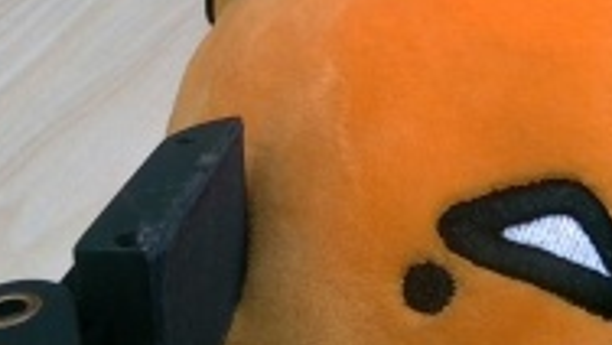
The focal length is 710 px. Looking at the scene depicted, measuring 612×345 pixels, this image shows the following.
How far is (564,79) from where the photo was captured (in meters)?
0.085

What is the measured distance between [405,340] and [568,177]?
0.091 feet

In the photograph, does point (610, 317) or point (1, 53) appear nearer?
point (610, 317)

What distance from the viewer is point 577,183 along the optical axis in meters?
0.084

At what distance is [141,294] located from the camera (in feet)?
0.219

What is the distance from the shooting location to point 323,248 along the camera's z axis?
0.283 feet

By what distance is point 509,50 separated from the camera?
3.39 inches

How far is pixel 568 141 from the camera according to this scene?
0.084m

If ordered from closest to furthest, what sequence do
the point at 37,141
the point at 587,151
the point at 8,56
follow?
the point at 587,151 < the point at 37,141 < the point at 8,56

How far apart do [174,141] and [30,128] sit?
14.2 centimetres

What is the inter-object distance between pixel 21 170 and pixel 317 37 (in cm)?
13.9

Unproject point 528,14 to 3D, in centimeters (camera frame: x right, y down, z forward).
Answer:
(2.9, -2.0, 8.7)

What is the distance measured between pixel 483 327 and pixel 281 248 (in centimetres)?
2.6

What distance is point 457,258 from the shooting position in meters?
0.083

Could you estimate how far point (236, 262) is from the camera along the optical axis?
0.289ft

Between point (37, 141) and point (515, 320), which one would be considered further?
point (37, 141)

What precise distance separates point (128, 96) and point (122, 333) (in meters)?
0.161

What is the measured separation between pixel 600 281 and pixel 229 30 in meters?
0.062

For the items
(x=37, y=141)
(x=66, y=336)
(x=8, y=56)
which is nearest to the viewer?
(x=66, y=336)

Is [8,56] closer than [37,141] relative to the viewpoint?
No

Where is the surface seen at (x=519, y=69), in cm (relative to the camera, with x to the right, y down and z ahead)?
(2.7, -1.3, 8.6)

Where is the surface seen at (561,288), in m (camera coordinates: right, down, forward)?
(0.030, 0.014, 0.081)

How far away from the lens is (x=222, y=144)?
3.34 inches
